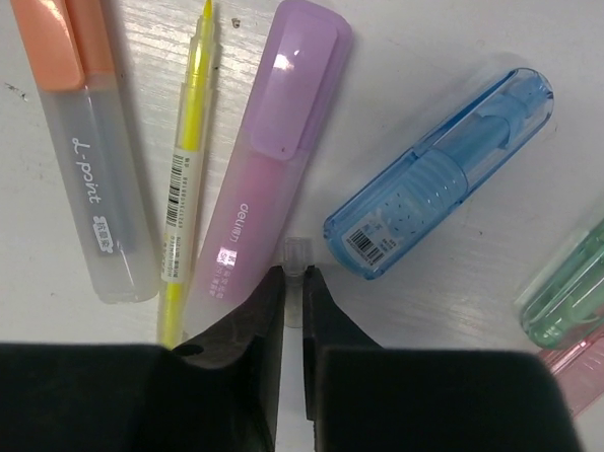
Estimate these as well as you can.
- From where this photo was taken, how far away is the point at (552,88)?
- Somewhere near 126 mm.
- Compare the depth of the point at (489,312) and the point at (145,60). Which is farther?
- The point at (489,312), I'd say.
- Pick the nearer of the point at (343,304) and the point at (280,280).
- It looks like the point at (280,280) is nearer.
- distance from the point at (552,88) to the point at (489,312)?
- approx 83 mm
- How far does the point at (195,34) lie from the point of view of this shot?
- Its depth is about 123 mm.
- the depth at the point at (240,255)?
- Estimated at 138 mm.
